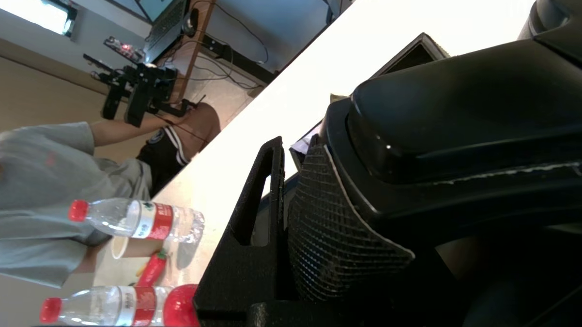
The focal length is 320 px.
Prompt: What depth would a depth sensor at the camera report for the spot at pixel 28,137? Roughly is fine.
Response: Looks like 1053 mm.

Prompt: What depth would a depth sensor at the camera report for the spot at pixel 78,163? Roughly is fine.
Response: Looks like 1115 mm.

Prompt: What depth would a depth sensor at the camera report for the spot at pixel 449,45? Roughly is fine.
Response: Looks like 326 mm.

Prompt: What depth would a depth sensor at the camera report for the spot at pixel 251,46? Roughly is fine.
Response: Looks like 1773 mm.

